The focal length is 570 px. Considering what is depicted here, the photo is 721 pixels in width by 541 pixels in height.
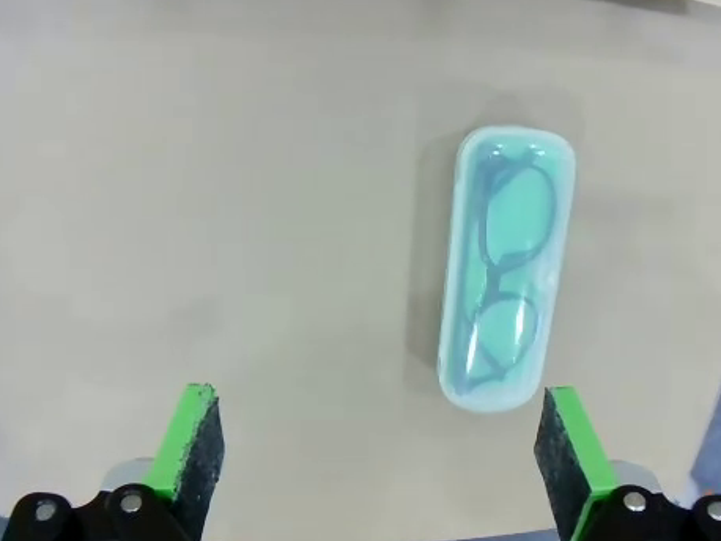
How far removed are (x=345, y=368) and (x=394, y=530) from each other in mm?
150

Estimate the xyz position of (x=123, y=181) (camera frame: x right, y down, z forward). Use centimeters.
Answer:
(-12.9, -4.7, 28.9)

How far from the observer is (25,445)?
357 mm

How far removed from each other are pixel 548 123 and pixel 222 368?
23.4 cm

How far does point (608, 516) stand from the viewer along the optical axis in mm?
87

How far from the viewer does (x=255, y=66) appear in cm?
26.9

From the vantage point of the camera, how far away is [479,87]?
278 mm

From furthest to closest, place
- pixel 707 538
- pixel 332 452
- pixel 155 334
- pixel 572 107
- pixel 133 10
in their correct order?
pixel 332 452, pixel 155 334, pixel 572 107, pixel 133 10, pixel 707 538

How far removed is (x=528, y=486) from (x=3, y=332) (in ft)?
1.239

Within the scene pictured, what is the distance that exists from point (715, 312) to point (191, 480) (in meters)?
0.357

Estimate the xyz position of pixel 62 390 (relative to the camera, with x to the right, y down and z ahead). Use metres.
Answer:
(-0.199, 0.080, 0.338)

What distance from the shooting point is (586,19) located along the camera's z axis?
0.265 meters

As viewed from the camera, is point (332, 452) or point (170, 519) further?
point (332, 452)

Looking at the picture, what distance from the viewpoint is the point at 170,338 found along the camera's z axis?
0.325 metres

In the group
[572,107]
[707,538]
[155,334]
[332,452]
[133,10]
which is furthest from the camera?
[332,452]

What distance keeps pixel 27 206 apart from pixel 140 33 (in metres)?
0.120

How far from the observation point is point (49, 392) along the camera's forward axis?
0.338m

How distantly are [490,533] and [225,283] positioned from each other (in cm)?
27.7

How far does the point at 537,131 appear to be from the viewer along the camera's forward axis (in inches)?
11.21

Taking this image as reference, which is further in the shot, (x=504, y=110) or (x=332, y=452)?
(x=332, y=452)

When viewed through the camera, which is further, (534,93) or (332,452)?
(332,452)

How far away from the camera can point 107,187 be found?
0.289 meters

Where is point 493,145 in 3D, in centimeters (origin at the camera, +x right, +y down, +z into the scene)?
(6.7, -6.4, 28.0)
